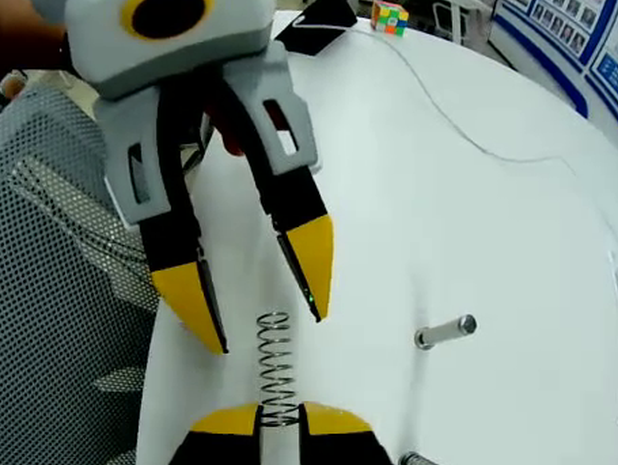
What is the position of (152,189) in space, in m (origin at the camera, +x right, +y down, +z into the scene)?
(-0.061, -0.019, 0.101)

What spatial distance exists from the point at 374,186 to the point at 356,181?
0.016 m

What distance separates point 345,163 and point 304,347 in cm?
16.2

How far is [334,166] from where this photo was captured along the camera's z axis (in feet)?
0.829

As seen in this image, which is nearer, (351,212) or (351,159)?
(351,212)

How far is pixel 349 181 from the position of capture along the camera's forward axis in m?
0.246

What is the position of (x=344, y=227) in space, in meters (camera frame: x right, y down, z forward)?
(0.028, -0.004, 0.223)

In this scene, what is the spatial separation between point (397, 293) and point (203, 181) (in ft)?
0.603

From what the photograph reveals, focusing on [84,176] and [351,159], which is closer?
[84,176]

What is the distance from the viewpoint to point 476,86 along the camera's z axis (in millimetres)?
378

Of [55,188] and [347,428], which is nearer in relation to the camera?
[347,428]

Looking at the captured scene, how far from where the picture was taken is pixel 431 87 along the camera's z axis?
1.134 ft

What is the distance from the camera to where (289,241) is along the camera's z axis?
4.54 inches

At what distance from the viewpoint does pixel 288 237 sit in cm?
11.5

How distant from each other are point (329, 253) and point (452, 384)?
0.486 feet

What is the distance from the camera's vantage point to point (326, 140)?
268mm

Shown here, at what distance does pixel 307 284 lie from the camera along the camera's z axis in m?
0.120

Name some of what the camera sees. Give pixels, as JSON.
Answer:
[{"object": "loose spring", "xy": [273, 366]}]
